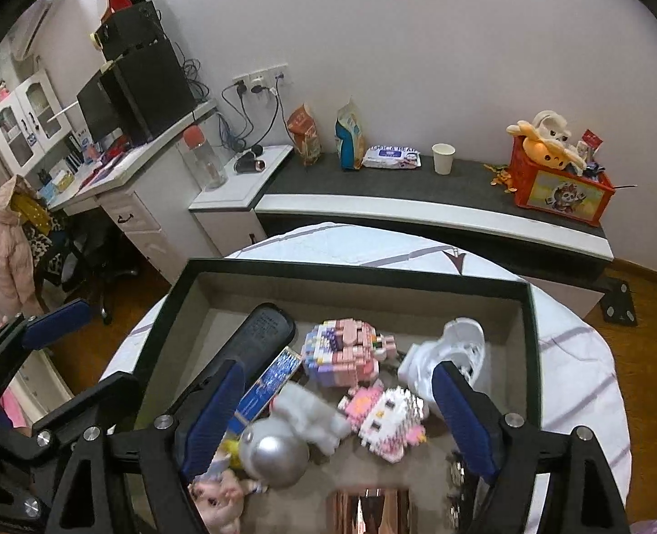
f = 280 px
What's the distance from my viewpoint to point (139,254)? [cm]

161.9cm

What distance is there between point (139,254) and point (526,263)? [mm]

2109mm

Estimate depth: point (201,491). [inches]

4.9in

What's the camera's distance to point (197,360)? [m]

0.231m

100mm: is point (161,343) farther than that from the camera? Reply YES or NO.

YES

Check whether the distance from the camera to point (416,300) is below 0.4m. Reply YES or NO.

YES

